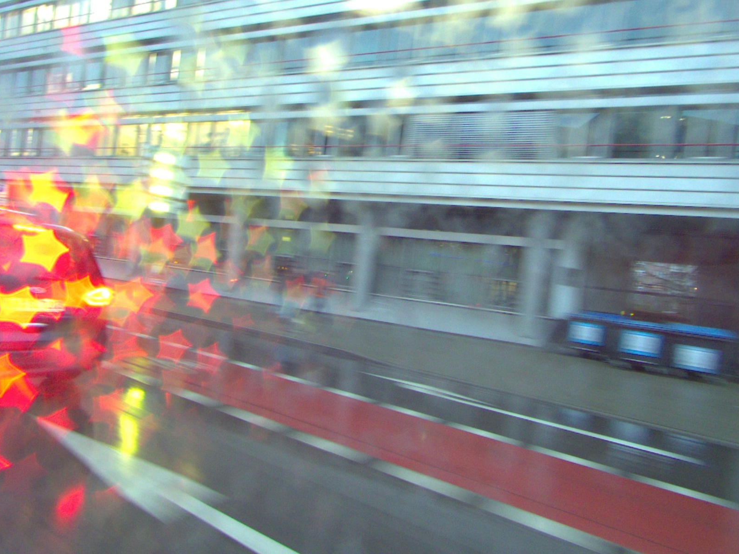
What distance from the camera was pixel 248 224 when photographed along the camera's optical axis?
19621mm

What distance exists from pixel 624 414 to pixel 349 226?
39.4ft

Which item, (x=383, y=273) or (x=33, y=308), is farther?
(x=383, y=273)

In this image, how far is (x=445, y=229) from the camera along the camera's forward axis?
1673cm

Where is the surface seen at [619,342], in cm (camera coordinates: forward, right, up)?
(1262, 684, -173)

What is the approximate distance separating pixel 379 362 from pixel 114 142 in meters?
12.1

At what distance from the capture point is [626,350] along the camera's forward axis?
1256 centimetres

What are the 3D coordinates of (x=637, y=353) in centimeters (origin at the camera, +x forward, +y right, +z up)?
(1246, 722, -200)

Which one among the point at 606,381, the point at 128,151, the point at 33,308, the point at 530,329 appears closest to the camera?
the point at 33,308

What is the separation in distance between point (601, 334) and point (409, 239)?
6.97 meters

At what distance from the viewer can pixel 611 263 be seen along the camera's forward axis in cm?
1809

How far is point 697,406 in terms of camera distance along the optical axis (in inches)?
359

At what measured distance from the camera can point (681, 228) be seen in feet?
49.5

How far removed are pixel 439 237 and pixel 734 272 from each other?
589 inches

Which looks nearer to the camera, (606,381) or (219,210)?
(606,381)

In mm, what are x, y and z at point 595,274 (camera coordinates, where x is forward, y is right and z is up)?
(17125, 8373, 77)

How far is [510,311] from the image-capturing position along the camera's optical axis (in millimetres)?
15657

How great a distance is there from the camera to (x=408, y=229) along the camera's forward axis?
1690 cm

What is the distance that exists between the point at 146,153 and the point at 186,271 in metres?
4.16

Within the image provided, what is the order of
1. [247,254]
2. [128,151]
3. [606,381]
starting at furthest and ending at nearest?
[247,254] > [128,151] > [606,381]

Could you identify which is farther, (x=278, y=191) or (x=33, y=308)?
(x=278, y=191)

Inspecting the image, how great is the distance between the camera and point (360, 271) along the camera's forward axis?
16871mm

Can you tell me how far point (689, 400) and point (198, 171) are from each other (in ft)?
52.9
